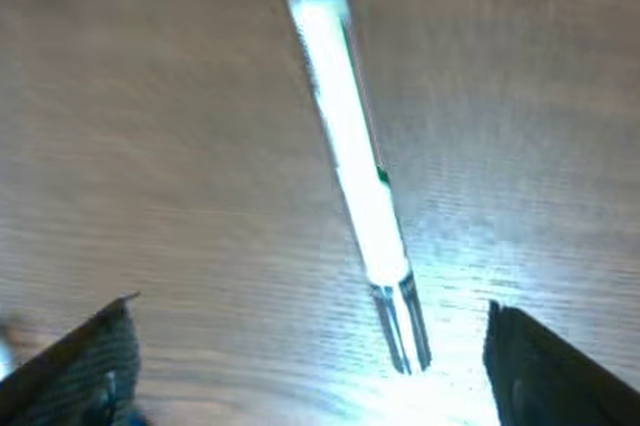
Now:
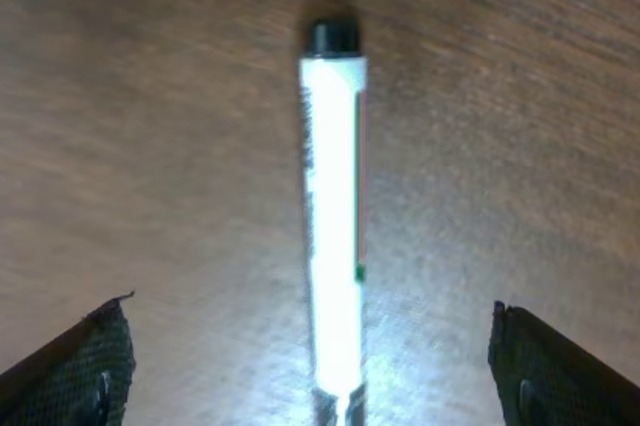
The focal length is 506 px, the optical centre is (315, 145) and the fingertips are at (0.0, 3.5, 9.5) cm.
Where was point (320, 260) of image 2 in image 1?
[345, 170]
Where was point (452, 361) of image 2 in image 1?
[488, 242]
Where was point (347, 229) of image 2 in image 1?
[363, 139]
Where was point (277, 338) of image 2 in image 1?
[329, 252]
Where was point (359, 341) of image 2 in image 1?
[398, 234]
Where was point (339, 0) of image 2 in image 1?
out of view
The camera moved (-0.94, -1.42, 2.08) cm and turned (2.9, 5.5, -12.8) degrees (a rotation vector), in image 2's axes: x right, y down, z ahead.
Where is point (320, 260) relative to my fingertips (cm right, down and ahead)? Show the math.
In image 1: (345, 170)
Lens distortion: small
Corrected for the turn = (345, 170) rotated by (-2.9, -5.5, 12.8) degrees = (288, 196)
Parallax in y = 196 − 260 = -64 px
Pixels from centre = 196 − 145 = 51 px
Depth = (focal length × move down − pixels from centre × move ahead) ÷ parallax = (506 × (-1.42) − 51 × 2.08) ÷ (-64) = (-718.52 − 106.08) ÷ (-64) = -824.6 ÷ (-64) = 12.9 cm
Right of the camera = (x − centre x) × depth ÷ focal length = (320 − 315) × 12.9 ÷ 506 = 0.1 cm
Down from the camera = (y − centre y) × depth ÷ focal length = (260 − 145) × 12.9 ÷ 506 = 2.9 cm
From the fingertips = (right, down, depth) − fingertips = (0.1, 2.9, 12.9) − (0.0, 3.5, 9.5) = (0.1, -0.6, 3.4) cm
If I closed now, would that point be between the fingertips? no
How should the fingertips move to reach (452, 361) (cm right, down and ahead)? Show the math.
In image 1: (488, 242)
Lens distortion: small
Corrected for the turn = (488, 242) rotated by (-2.9, -5.5, 12.8) degrees = (410, 296)
Parallax in y = 296 − 361 = -65 px
Pixels from centre = 296 − 145 = 151 px
Depth = (focal length × move down − pixels from centre × move ahead) ÷ parallax = (506 × (-1.42) − 151 × 2.08) ÷ (-65) = (-718.52 − 314.08) ÷ (-65) = -1032.6 ÷ (-65) = 15.9 cm
Right of the camera = (x − centre x) × depth ÷ focal length = (452 − 315) × 15.9 ÷ 506 = 4.3 cm
Down from the camera = (y − centre y) × depth ÷ focal length = (361 − 145) × 15.9 ÷ 506 = 6.8 cm
From the fingertips = (right, down, depth) − fingertips = (4.3, 6.8, 15.9) − (0.0, 3.5, 9.5) = (4.3, 3.3, 6.4) cm
If I closed now, would that point be between the fingertips? no
